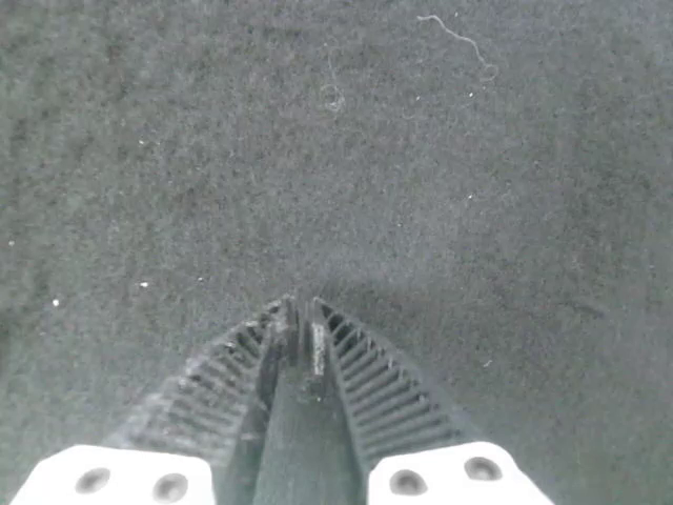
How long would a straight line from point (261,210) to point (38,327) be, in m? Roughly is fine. 0.08 m.
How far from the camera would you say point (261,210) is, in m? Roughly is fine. 0.15 m.
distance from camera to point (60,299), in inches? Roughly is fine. 6 in.
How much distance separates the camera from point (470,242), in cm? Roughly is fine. 16 cm.
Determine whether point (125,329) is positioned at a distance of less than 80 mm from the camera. No.
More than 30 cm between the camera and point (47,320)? No.
